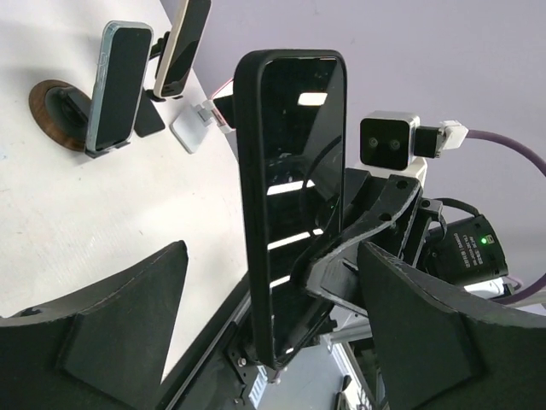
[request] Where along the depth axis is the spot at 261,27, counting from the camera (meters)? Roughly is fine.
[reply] Estimated at 0.74 m.
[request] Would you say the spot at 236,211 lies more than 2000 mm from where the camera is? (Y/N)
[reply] N
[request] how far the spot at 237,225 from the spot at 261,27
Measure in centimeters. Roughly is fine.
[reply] That's roughly 44 cm.
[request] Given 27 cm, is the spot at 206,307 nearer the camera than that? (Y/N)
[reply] N
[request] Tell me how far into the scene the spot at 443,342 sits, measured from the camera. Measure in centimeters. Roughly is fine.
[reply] It's roughly 7 cm from the lens.
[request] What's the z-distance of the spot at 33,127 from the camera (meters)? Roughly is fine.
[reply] Maybe 0.37 m.
